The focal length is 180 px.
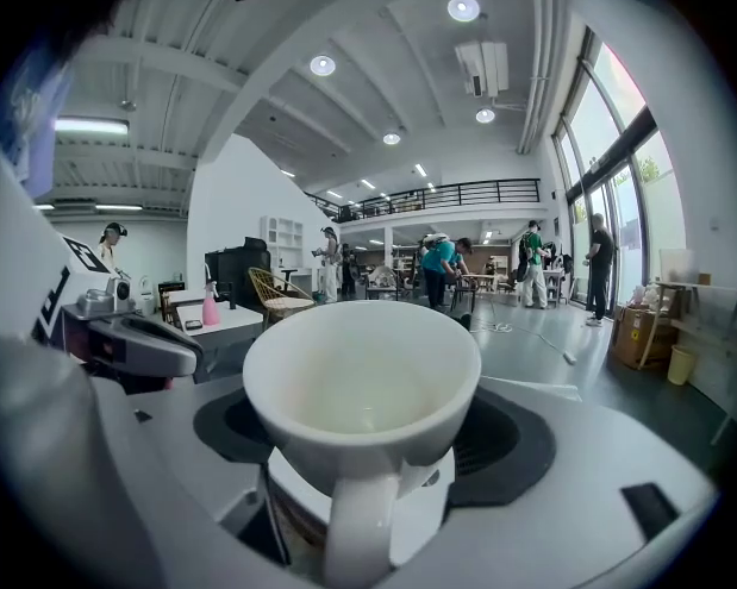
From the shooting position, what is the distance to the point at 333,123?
4691 millimetres

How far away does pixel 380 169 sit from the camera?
20.254ft

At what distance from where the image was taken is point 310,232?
464.0 cm

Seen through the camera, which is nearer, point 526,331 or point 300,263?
point 526,331

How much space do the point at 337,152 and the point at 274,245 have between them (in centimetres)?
559.2

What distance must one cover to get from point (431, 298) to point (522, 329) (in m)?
1.445

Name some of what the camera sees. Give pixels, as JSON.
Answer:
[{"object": "white cup", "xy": [362, 374]}]

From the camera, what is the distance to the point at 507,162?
3.991 meters

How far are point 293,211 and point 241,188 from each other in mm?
1440

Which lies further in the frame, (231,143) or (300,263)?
(300,263)

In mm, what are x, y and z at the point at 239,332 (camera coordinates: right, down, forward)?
(-655, 200, 798)

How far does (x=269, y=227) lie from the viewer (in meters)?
3.427

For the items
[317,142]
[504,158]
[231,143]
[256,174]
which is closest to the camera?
[231,143]

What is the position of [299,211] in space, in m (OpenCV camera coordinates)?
(-1.789, -2.151, 4.214)

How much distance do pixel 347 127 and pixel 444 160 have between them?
3.676m

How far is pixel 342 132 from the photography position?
519.7cm

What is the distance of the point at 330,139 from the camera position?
534.0 cm

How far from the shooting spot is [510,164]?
3.970m
